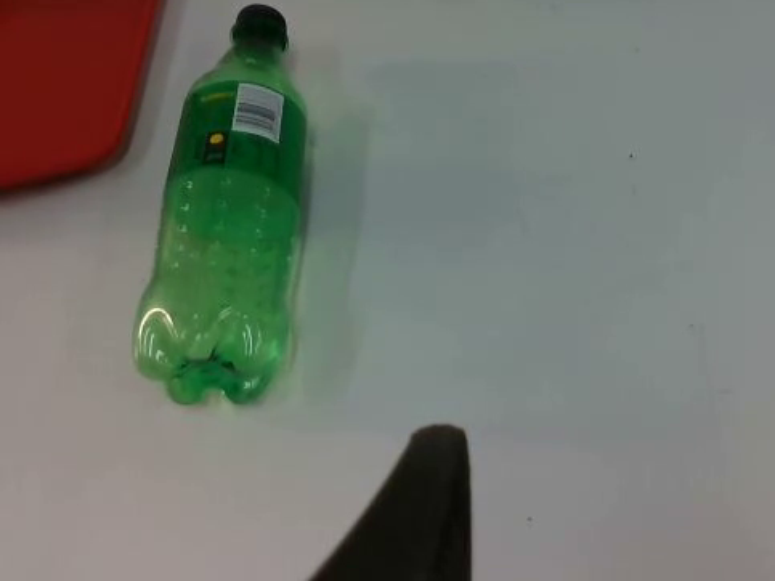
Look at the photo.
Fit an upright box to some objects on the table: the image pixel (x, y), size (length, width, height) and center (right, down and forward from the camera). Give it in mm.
green plastic bottle: [214, 312]; [238, 59, 59]; [-70, -58, 504] mm

